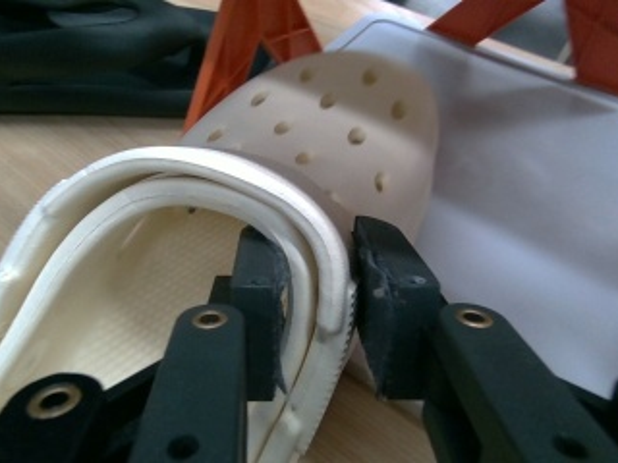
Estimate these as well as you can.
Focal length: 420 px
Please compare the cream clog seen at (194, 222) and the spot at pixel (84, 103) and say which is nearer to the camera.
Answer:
The cream clog seen at (194, 222).
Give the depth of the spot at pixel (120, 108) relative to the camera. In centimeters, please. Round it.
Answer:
25 cm.
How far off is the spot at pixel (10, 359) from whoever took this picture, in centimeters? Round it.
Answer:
10 cm.
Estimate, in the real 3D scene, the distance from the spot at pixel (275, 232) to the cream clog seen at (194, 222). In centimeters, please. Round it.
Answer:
6 cm.
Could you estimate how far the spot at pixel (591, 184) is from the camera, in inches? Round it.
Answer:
9 in.
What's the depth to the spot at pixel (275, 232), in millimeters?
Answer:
94 mm.
